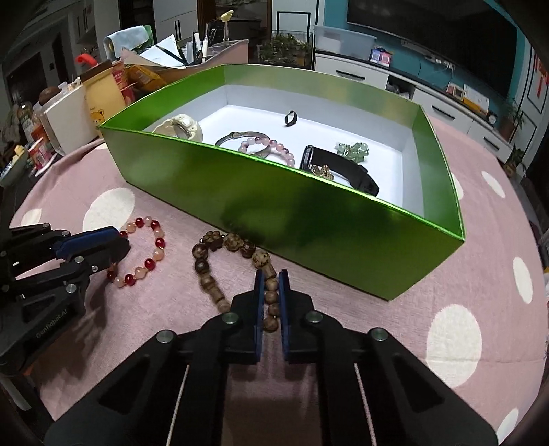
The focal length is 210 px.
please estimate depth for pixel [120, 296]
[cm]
about 11.7 cm
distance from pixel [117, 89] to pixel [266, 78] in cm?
about 25.9 cm
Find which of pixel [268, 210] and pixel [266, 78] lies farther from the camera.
pixel [266, 78]
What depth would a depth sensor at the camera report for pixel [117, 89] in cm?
about 23.1 cm
